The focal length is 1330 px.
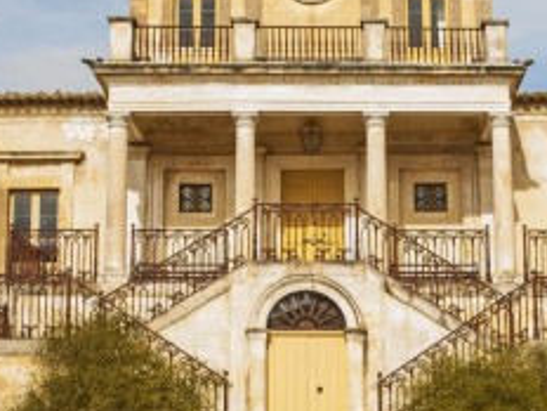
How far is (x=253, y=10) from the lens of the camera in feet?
82.7

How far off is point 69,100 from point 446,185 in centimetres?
736

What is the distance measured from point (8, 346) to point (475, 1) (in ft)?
36.9

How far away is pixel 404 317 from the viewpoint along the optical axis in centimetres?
1938

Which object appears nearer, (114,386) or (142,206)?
(114,386)

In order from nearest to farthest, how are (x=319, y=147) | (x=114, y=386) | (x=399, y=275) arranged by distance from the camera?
(x=114, y=386)
(x=399, y=275)
(x=319, y=147)

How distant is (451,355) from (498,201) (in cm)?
500

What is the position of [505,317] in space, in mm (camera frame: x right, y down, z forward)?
(3530, 1704, 20046)

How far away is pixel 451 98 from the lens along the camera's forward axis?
22725mm

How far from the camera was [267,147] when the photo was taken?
2531 centimetres

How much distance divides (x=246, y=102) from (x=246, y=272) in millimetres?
4271

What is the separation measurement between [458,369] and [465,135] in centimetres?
818

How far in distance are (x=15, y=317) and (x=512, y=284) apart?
8.03 meters

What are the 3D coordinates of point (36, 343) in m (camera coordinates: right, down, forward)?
(-3.27, 1.91, 18.84)

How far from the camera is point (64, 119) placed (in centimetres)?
2606

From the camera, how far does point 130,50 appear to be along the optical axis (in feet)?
77.1

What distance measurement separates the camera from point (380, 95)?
22866 mm

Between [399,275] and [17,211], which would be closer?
[399,275]

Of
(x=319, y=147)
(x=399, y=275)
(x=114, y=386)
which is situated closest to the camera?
(x=114, y=386)

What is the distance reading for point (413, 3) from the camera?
2533 centimetres

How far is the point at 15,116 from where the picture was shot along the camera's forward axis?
85.8 ft

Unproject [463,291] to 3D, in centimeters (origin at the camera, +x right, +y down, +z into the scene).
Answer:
(298, 135, 2079)

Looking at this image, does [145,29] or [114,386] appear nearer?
[114,386]
